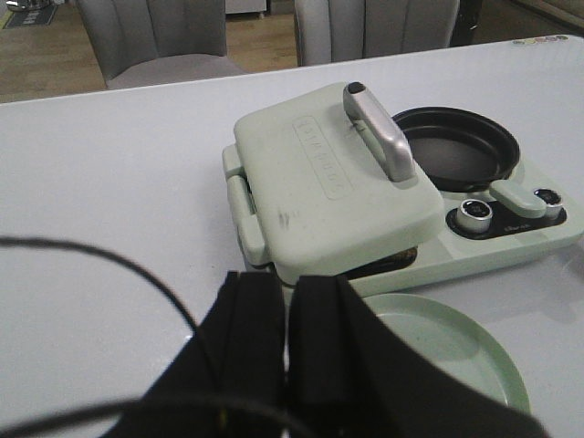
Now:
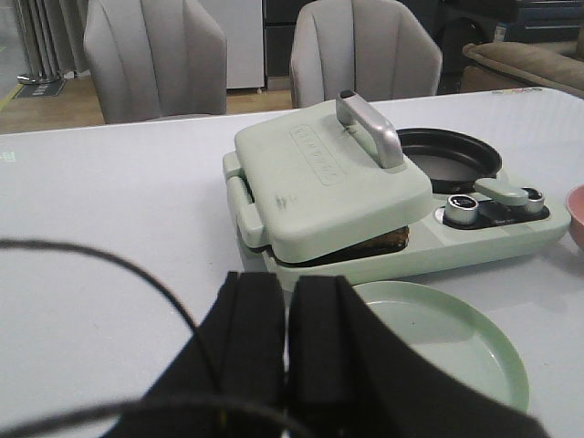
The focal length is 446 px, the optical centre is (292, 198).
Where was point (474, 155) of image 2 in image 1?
[490, 141]
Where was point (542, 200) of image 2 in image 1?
[560, 202]
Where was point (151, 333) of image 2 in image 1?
[156, 349]
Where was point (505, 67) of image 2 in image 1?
[528, 0]
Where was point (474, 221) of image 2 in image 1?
[487, 229]
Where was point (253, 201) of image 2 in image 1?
[254, 211]
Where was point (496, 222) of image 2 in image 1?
[510, 228]
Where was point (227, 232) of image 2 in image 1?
[230, 227]
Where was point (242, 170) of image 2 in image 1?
[242, 169]
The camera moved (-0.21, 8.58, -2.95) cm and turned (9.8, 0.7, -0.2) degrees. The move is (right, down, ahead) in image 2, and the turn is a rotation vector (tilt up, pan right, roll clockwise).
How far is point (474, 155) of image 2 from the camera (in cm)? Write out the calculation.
Match in image 1: (490, 141)
Lens distortion: small
Corrected for the turn = (490, 141) rotated by (-9.8, -0.7, 0.2) degrees = (482, 218)
Shift in y = 218 - 155 = 63 px
Pixels from centre = 218 - 198 = 20 px
Depth = (focal length * move down - pixels from centre * move ahead) / shift = (446 * 8.58 - 20 * (-2.95)) / 63 = (3826.68 - (-59)) / 63 = 3885.68 / 63 = 61.7 cm
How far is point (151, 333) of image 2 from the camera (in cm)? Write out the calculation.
Match in image 1: (156, 349)
Lens distortion: small
Corrected for the turn = (156, 349) rotated by (-9.8, -0.7, 0.2) degrees = (138, 440)
Shift in y = 440 - 333 = 107 px
Pixels from centre = 440 - 198 = 242 px
Depth = (focal length * move down - pixels from centre * move ahead) / shift = (446 * 8.58 - 242 * (-2.95)) / 107 = (3826.68 - (-713.9)) / 107 = 4540.58 / 107 = 42.4 cm
